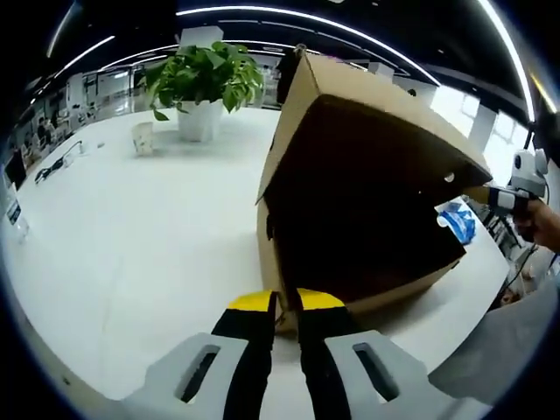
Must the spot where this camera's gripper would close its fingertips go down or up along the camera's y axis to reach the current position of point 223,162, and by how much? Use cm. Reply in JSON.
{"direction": "up", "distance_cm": 15.7}

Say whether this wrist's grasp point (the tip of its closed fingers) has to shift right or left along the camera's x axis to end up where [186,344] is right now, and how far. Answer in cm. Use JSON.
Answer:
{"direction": "left", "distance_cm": 3.6}

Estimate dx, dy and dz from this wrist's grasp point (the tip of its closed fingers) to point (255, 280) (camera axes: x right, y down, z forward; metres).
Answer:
(-0.034, 0.037, 0.085)

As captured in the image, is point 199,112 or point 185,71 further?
point 199,112

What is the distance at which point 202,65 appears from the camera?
0.296 m

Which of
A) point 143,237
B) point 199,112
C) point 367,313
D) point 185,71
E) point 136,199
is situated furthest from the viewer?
point 199,112

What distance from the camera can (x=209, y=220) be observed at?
0.871 feet

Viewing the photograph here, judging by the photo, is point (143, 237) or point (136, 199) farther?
point (136, 199)

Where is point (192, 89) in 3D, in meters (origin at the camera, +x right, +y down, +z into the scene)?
(-0.226, -0.283, 0.332)

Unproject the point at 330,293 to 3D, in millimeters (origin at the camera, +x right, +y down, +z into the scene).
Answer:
(54, 107, 209)

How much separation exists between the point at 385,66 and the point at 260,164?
284.63 inches

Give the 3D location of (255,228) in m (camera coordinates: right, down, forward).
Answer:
(-0.046, 0.031, 0.272)

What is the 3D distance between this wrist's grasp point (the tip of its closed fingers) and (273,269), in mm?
18

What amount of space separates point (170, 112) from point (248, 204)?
0.870 metres

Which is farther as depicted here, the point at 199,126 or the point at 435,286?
the point at 199,126

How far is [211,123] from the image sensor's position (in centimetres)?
45.7

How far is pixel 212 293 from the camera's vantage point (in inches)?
7.21

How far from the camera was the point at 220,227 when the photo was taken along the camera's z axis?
0.260 meters

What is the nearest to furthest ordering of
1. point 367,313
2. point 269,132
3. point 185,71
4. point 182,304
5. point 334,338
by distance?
point 334,338 < point 182,304 < point 367,313 < point 185,71 < point 269,132

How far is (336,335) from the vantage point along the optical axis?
2.38 inches

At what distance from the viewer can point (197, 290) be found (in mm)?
181

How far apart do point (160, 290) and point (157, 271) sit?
2.9cm

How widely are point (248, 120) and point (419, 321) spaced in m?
0.844

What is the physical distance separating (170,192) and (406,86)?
7335 millimetres

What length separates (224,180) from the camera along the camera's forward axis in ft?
1.154

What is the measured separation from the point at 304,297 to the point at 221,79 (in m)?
0.481

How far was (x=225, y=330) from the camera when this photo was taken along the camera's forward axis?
0.064 meters
